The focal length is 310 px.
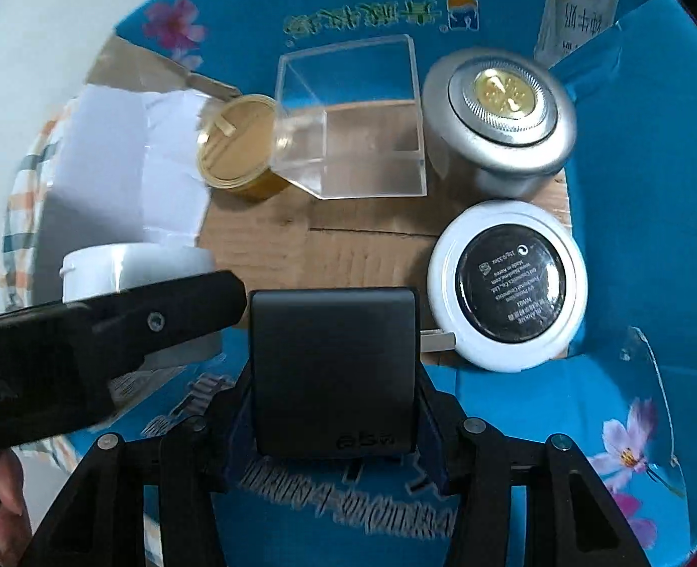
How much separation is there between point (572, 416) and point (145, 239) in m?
0.25

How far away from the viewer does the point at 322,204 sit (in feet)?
0.53

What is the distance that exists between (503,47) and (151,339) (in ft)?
0.62

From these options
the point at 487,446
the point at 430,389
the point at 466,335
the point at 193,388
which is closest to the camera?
the point at 487,446

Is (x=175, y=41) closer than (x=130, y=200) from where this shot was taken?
Yes

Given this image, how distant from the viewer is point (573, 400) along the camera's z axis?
0.10 metres

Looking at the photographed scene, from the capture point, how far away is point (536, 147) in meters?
0.08

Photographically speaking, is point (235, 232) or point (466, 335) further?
point (235, 232)

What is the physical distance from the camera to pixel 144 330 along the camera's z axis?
62 mm

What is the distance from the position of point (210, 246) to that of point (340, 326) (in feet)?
0.42

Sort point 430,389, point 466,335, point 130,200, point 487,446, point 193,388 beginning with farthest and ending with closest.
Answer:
point 130,200 → point 193,388 → point 466,335 → point 430,389 → point 487,446

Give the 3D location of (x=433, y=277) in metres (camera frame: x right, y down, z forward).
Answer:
(0.033, -0.002, 0.119)

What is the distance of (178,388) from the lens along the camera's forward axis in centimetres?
13.2

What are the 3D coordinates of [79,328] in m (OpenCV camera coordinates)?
(-0.054, 0.009, 0.045)

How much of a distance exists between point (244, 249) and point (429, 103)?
4.92 inches

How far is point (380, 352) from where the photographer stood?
8.4cm

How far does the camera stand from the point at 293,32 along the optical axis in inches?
4.81

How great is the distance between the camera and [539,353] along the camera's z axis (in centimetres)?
10.3

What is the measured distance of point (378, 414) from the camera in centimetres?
8.4

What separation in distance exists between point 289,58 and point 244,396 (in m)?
0.16

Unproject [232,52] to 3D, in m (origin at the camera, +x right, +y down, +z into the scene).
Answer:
(-0.066, -0.136, 0.134)

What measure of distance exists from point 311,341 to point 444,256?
0.211ft

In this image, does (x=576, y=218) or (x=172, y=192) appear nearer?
(x=576, y=218)
